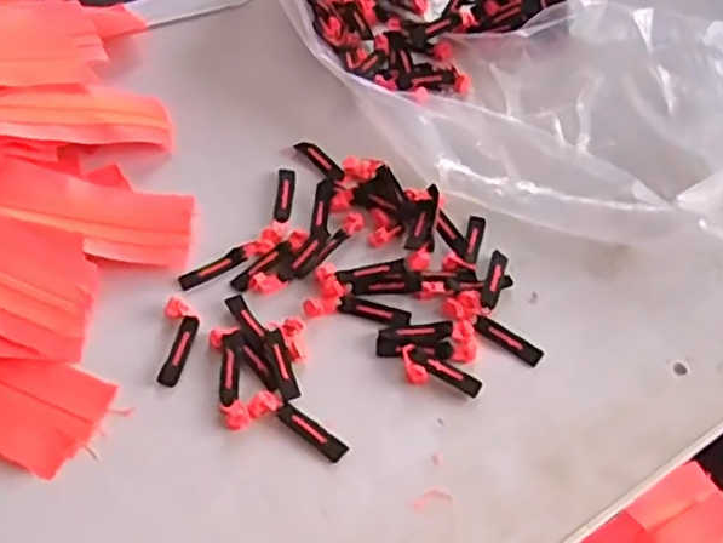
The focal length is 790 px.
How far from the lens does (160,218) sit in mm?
546

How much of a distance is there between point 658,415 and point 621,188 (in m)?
0.160

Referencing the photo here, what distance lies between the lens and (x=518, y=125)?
587 mm

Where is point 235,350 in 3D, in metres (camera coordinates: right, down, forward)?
(-0.077, 0.049, 0.492)

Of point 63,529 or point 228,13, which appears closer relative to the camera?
point 63,529

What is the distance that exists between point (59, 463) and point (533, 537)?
270mm

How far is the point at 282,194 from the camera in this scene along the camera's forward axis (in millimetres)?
564

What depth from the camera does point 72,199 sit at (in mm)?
540

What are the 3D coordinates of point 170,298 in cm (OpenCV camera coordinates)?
(-12.3, 1.8, 51.6)

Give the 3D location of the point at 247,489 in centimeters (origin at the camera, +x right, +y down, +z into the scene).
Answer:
(-6.4, 12.3, 45.1)

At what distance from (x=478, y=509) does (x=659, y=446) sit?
0.378ft

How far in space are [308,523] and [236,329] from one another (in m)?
0.129

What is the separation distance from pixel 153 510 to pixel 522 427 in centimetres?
21.7

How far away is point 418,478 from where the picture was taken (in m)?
0.455

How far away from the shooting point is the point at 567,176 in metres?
0.555

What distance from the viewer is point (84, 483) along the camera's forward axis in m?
0.455

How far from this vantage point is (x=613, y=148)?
59.0 centimetres

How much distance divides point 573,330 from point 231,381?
0.217 m

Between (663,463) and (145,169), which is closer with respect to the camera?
(663,463)

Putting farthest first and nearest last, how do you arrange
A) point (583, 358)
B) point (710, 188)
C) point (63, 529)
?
1. point (710, 188)
2. point (583, 358)
3. point (63, 529)

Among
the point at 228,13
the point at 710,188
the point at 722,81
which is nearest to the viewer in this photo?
the point at 710,188

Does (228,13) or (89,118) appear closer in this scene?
(89,118)

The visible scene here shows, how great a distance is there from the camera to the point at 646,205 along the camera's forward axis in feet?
1.721
